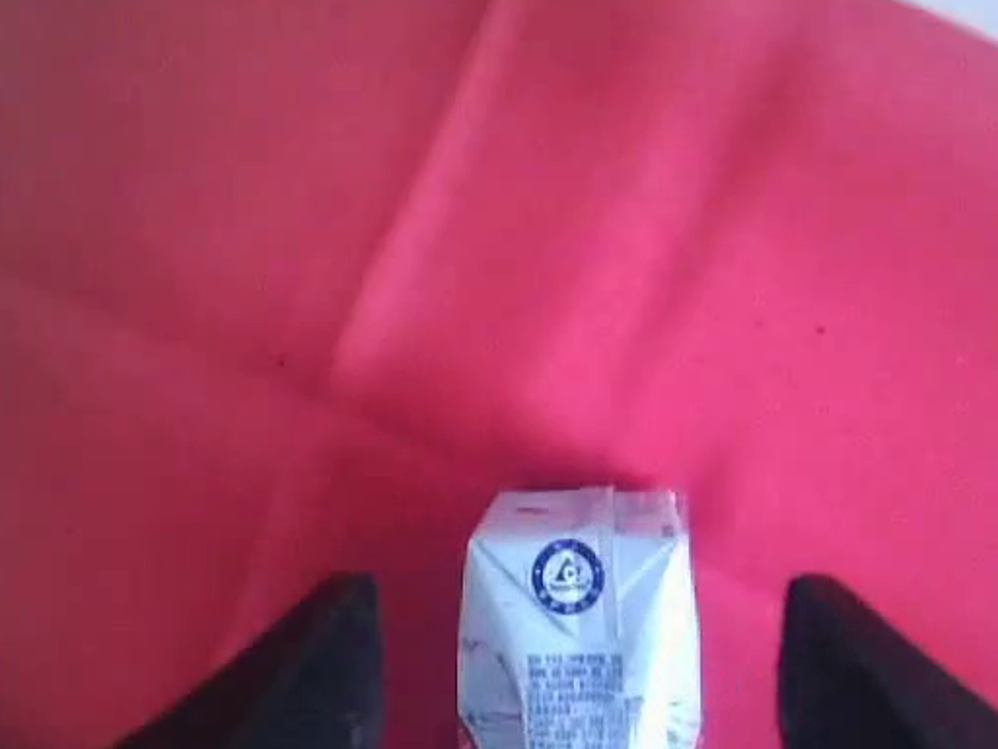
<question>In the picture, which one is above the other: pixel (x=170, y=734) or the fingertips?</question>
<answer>the fingertips</answer>
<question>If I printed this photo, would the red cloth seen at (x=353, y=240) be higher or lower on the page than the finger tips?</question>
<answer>higher</answer>
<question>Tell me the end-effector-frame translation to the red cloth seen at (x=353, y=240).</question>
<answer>5.2 centimeters left; 2.5 centimeters up; 12.1 centimeters forward</answer>
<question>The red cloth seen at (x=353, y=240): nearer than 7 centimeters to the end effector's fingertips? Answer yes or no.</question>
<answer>no</answer>
